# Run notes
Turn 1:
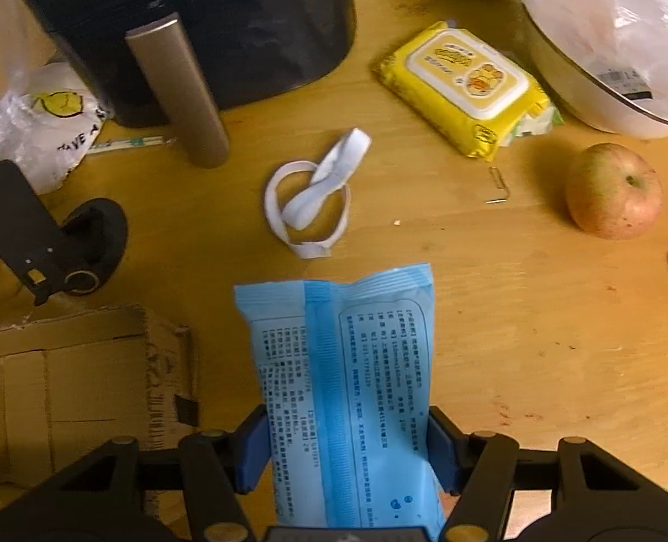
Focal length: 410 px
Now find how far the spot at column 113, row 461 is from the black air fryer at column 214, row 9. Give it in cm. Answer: 27.0 cm
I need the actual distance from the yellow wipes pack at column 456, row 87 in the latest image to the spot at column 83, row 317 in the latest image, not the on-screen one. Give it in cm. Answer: 31.2 cm
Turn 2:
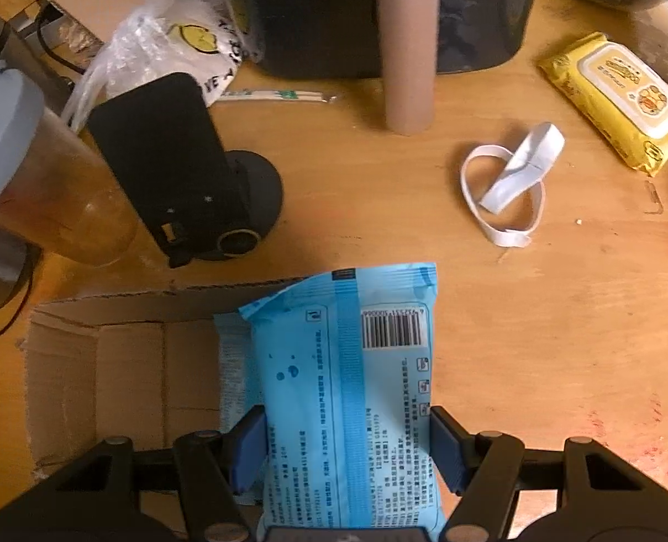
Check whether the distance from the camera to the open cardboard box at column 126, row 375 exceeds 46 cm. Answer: No
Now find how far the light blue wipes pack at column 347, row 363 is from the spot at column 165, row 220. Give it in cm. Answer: 16.3 cm
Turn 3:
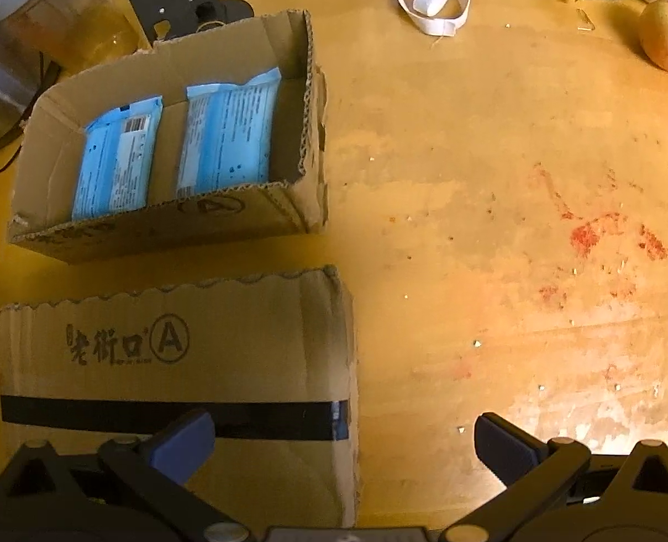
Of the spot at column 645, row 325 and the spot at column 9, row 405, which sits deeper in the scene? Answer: The spot at column 645, row 325
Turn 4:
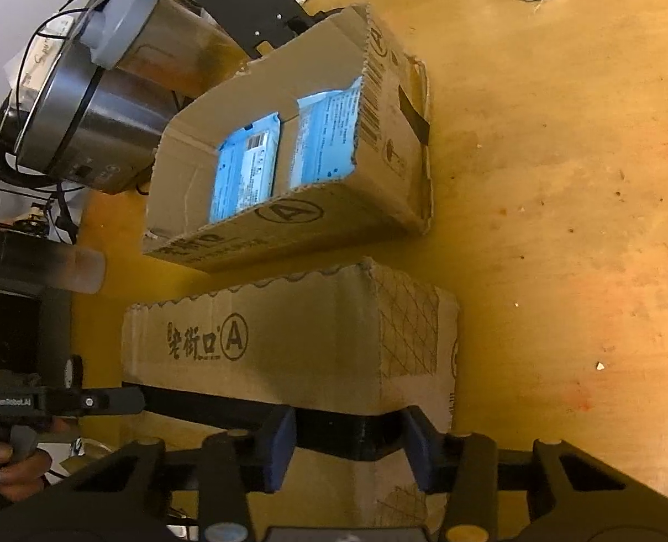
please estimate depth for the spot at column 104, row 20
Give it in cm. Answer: 26.1 cm
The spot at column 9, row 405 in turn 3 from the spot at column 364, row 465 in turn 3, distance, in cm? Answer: 23.4 cm
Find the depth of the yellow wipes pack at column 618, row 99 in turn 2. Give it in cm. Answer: 25.4 cm
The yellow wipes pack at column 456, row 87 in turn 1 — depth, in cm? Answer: 28.6 cm
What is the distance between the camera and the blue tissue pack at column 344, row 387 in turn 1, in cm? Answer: 12.8 cm
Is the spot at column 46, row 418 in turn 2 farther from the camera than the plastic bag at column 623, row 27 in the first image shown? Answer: Yes
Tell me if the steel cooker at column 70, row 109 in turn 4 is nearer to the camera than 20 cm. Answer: No
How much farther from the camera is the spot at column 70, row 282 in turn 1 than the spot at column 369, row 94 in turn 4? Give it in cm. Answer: 8.3 cm
